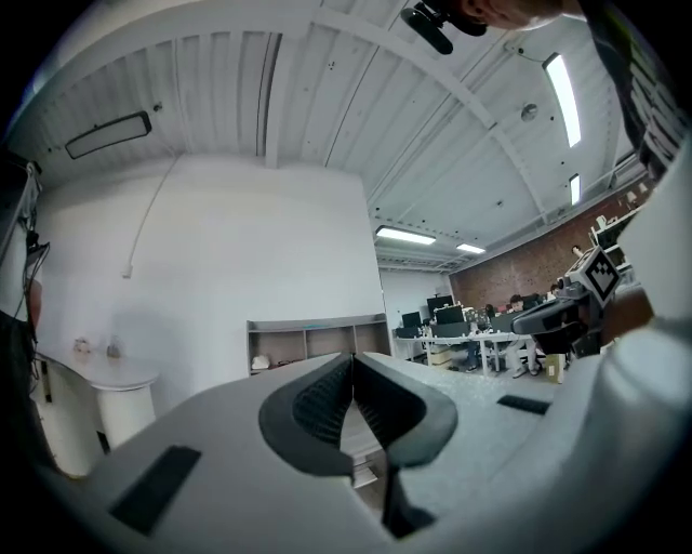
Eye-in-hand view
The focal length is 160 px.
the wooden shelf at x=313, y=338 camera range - 1.002 metres
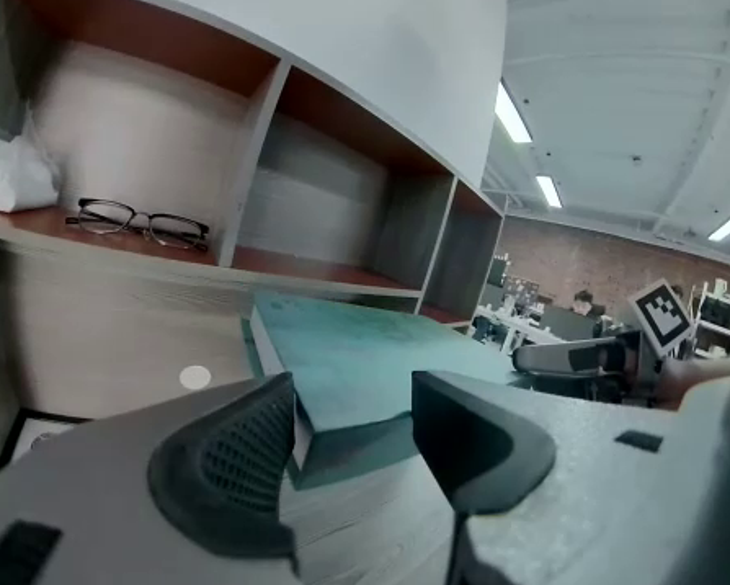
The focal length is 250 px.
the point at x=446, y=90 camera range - 0.460 metres
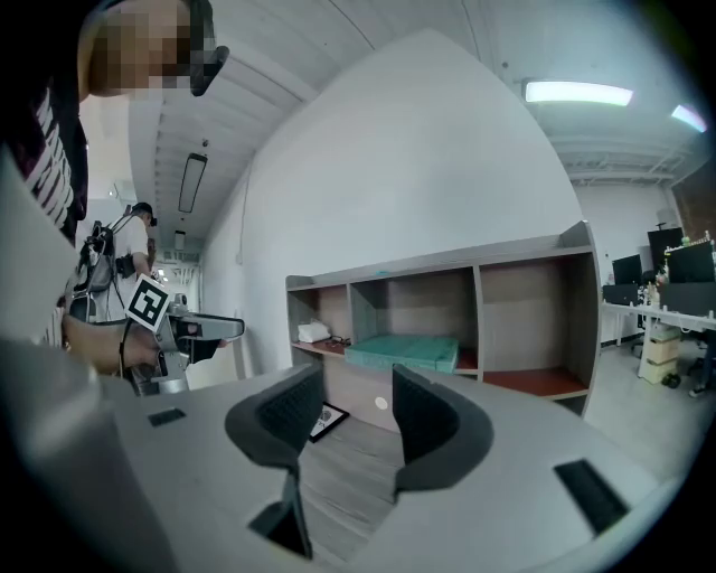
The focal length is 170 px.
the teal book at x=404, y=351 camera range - 0.353 metres
